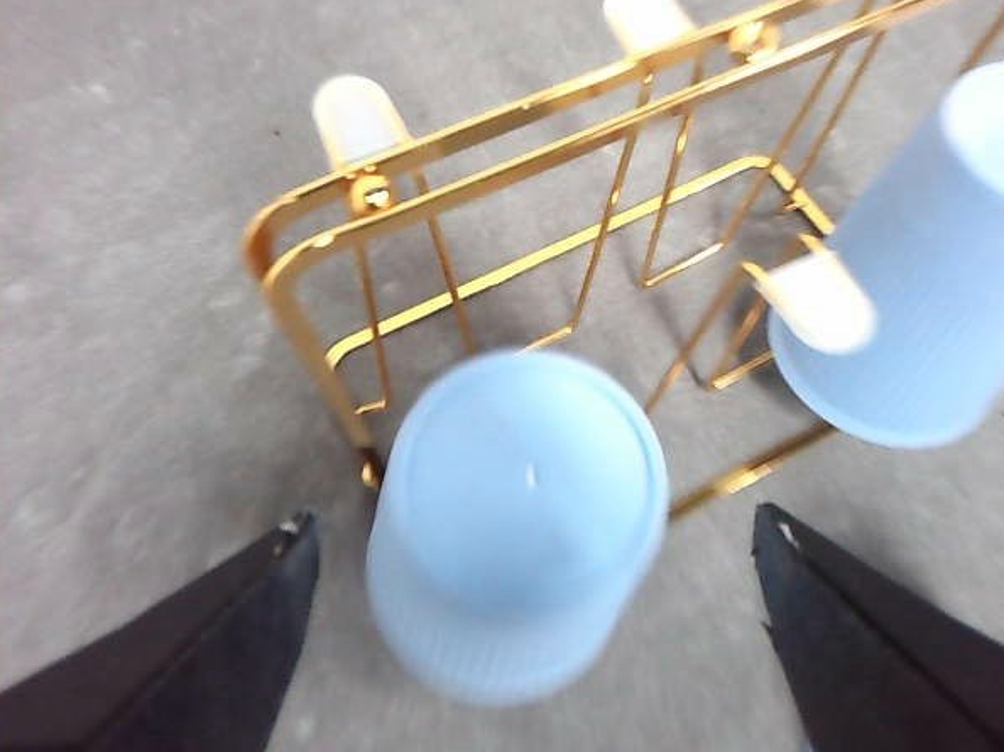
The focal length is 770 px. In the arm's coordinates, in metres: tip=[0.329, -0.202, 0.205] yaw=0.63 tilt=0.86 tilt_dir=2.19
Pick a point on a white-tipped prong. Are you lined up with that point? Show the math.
White-tipped prong: at (813, 305)
Where the gripper would land, going straight down: (541, 569)
Offset right in the image ≈ 0.063 m
Offset up in the image ≈ 0.061 m
Image right, in the arm's axes = (cos(yaw), sin(yaw)) = (cos(0.63), sin(0.63)) = (0.808, 0.589)
Image up, in the arm's axes = (-sin(yaw), cos(yaw)) = (-0.589, 0.808)
Move = offset right × image right + offset up × image up = 0.063 × (0.808, 0.589) + 0.061 × (-0.589, 0.808) = (0.015, 0.086) m
New position = tip + move = (0.329, -0.202) + (0.015, 0.086) = (0.344, -0.116) m
Length of the move = √(0.015² + 0.086²) = 0.087 m
Lined up (within 0.02 m)? 0.087 ≥ 0.02, so no
